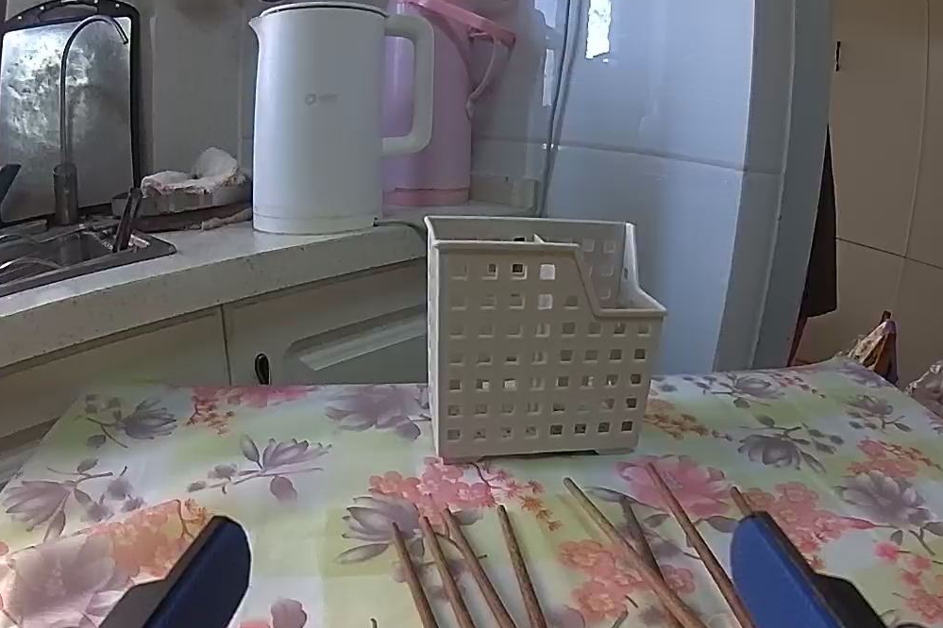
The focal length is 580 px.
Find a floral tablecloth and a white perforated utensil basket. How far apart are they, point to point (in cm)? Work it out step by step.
Floral tablecloth: at (266, 491), depth ≈ 32.8 cm
White perforated utensil basket: at (536, 351), depth ≈ 35.6 cm
Gap in the image plane ≈ 18.4 cm
Depth gap = 35.6 - 32.8 = 2.8 cm
Total distance = √(gap in the image plane² + depth gap²) = √(18.4² + 2.8²) = 18.6 cm
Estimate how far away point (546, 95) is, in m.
0.75
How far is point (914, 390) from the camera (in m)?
1.61
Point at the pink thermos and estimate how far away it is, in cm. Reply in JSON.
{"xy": [451, 115], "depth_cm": 75.2}
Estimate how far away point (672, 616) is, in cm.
25.9
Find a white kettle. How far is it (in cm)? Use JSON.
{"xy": [324, 114], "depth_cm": 54.5}
